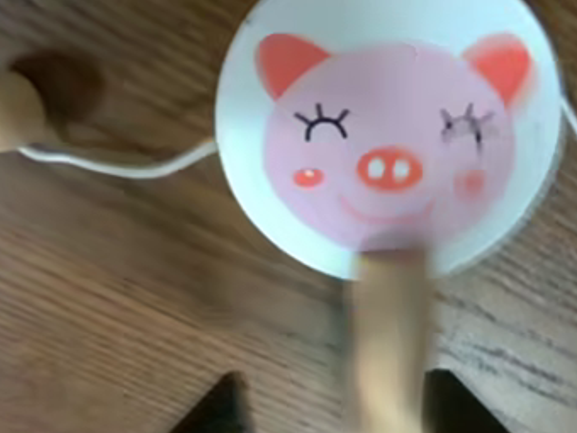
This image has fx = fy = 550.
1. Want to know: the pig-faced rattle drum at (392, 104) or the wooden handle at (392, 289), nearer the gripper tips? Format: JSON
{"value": "wooden handle"}
